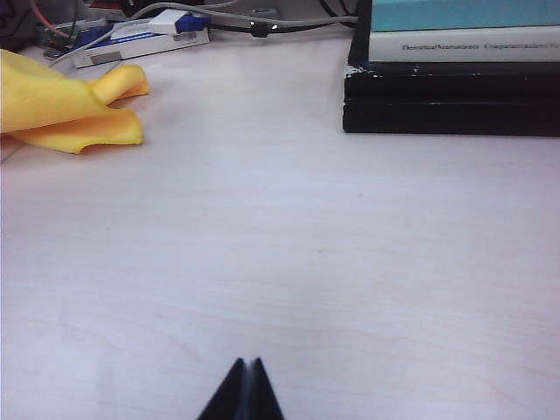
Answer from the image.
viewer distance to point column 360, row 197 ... 28.9 cm
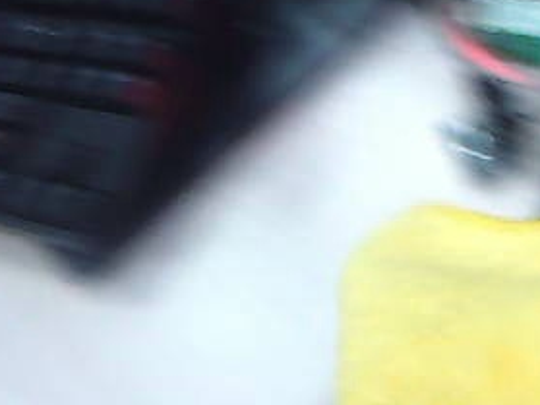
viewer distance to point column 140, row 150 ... 41.1 cm
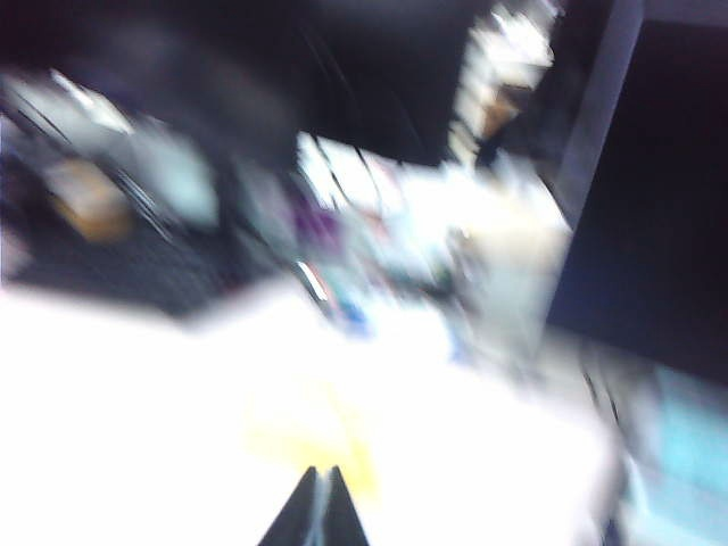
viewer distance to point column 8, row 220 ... 84.8 cm
